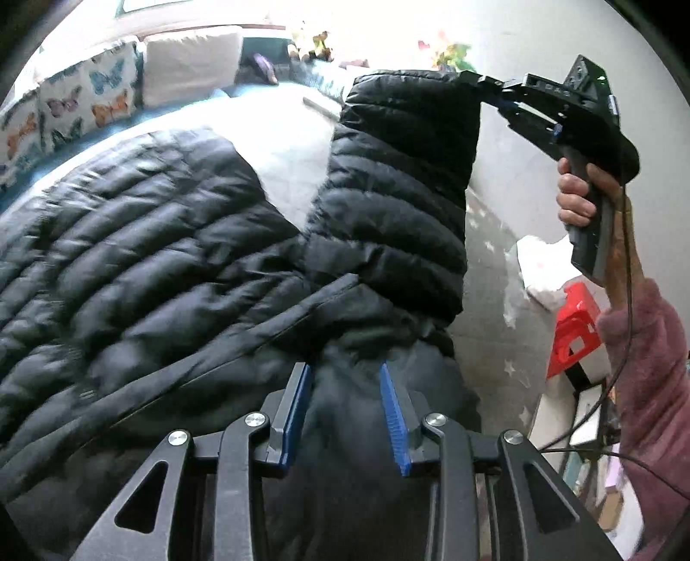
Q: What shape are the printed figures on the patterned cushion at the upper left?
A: Butterfly shapes
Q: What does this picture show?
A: A wide-angle view of a black quilted jacket on a bed, with a gripper's jaws in the foreground and a person's hand holding another gripper that pinches the end of a sleeve.
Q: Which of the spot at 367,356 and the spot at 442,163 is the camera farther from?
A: The spot at 442,163.
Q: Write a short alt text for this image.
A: A handheld gripper lifts the sleeve of a black puffer jacket.
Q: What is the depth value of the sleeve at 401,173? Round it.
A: Around 20 centimeters.
